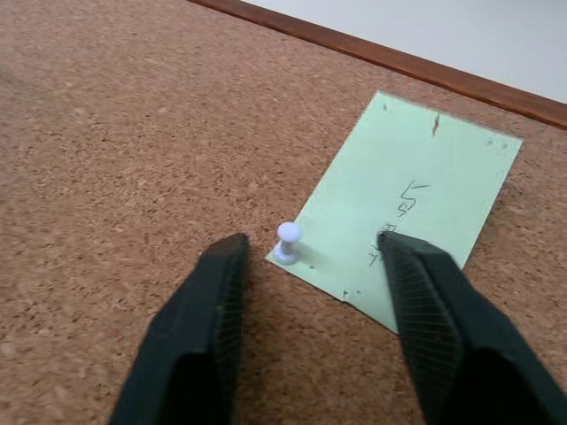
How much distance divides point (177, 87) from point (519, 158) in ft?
0.499

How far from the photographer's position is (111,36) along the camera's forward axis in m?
0.195

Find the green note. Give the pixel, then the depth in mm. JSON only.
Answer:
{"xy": [416, 200], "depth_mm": 113}

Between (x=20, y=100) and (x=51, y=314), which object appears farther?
(x=20, y=100)

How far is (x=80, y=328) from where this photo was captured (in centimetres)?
9.1

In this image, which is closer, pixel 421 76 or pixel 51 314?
pixel 51 314

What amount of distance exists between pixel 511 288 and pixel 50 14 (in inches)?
11.09

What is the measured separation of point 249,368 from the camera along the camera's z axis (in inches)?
3.39

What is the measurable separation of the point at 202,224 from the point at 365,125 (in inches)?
2.59

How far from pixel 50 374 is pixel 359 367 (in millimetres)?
76

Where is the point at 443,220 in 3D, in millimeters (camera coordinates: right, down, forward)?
(51, 2, 110)

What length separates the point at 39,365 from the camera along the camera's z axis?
0.085m

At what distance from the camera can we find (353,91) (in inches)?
6.55

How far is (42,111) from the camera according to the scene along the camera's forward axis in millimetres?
149

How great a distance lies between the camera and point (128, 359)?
0.086 m

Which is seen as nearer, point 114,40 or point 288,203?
point 288,203

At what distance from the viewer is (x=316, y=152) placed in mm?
137

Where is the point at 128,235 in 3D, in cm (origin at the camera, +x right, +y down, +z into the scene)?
(-4.9, 0.7, 11.0)
